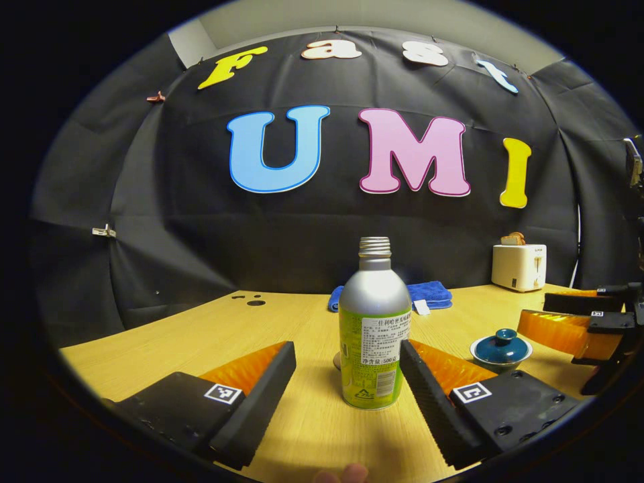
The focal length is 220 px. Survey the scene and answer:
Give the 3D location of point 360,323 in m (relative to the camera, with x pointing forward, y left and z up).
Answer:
(0.160, -0.030, -0.076)

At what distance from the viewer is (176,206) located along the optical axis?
24.21 inches

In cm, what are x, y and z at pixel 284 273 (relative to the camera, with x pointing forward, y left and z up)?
(64.2, 11.7, -10.9)

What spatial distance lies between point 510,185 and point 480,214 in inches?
9.10

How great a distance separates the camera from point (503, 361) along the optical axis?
13.2 cm

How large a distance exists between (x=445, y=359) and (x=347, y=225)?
527mm

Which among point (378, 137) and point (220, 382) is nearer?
point (220, 382)

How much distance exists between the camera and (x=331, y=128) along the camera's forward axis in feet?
1.84

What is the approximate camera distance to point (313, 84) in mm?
545

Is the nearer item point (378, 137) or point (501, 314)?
point (501, 314)

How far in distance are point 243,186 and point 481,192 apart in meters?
0.79

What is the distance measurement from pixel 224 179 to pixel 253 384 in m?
0.66

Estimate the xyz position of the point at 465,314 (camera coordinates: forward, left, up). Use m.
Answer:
(0.406, -0.343, -0.201)

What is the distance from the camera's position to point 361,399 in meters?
0.16

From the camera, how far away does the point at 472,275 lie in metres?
0.62

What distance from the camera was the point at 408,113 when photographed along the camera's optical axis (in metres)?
0.54

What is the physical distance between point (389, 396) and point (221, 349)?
0.916 ft

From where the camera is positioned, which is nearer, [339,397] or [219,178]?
[339,397]

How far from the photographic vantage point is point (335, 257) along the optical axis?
62.0 cm

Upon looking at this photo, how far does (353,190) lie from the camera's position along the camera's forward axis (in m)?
0.58

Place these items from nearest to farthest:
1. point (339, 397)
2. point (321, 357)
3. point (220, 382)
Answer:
point (220, 382)
point (339, 397)
point (321, 357)

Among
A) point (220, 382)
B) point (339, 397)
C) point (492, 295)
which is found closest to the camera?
point (220, 382)

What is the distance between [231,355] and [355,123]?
71.6 cm
